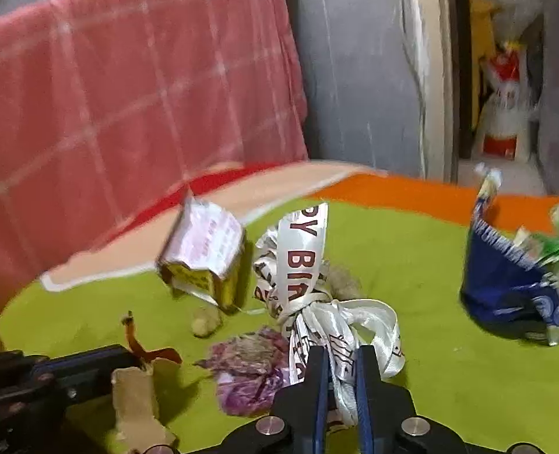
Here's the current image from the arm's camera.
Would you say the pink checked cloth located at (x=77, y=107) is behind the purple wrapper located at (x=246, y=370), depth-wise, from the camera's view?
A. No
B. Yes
B.
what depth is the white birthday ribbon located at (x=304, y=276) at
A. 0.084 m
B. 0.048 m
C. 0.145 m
C.
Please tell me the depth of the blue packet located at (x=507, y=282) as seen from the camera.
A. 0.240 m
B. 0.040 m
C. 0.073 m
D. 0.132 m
D.
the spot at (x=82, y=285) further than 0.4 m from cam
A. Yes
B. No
B.
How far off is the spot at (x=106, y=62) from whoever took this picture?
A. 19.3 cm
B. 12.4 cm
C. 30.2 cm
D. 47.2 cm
C.
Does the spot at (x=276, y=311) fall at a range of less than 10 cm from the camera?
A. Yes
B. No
B.
